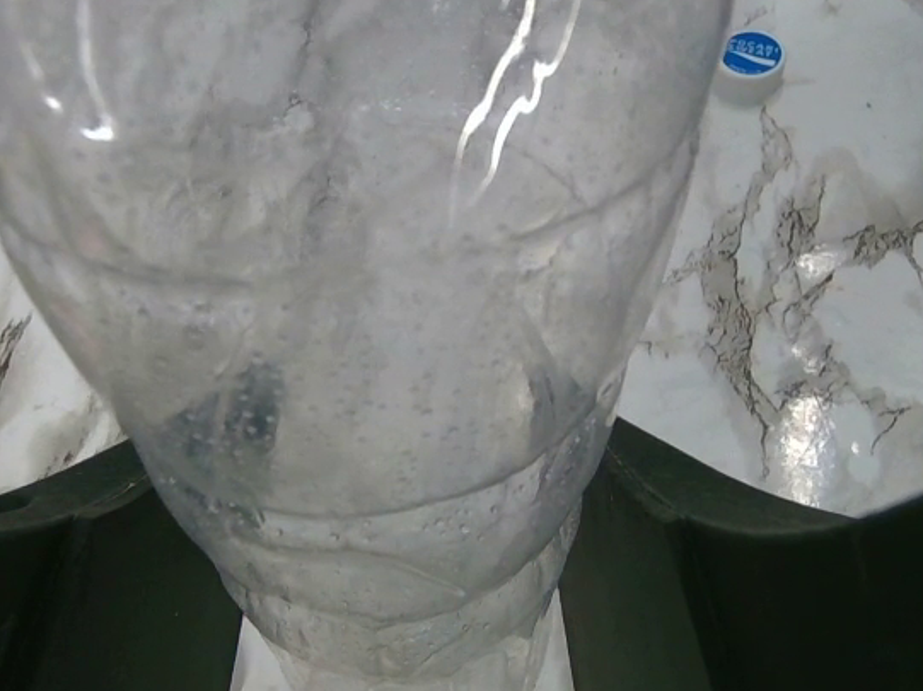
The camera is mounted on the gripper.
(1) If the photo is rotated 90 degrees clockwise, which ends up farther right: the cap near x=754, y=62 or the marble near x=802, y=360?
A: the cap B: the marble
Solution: A
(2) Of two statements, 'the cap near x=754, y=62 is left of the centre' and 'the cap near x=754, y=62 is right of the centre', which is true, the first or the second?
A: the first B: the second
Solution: B
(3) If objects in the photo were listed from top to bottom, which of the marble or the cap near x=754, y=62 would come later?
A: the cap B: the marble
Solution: B
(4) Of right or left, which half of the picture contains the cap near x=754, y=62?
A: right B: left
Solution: A
